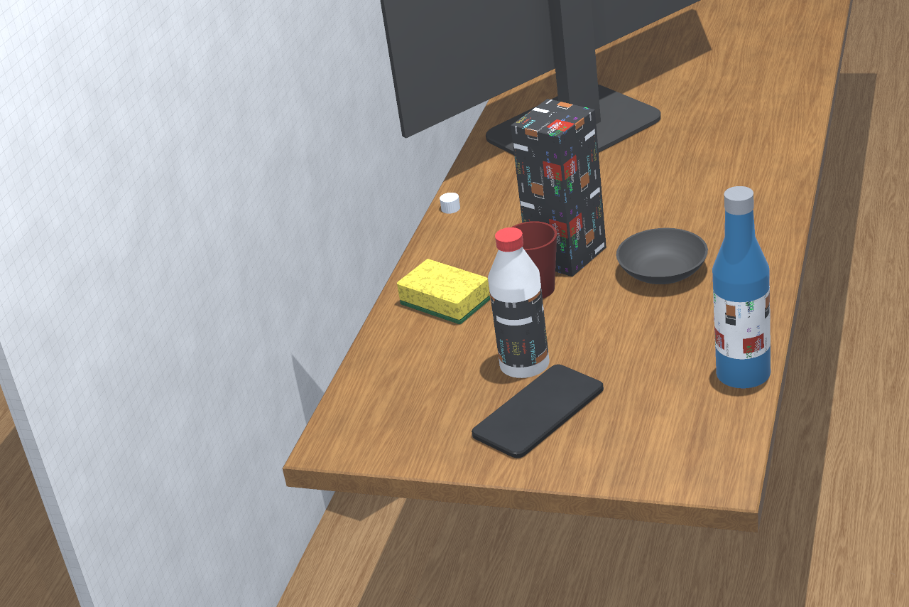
If you measured from the camera, would the bottle at [518, 308] or the spot at [463, 535] be closer? Answer: The bottle at [518, 308]
If you measured from the camera, would the monitor at [511, 52] or the spot at [513, 270] be closer? Answer: The spot at [513, 270]
How far is the bowl at [662, 255] to the bottle at [518, 308]? Answer: Approx. 0.30m
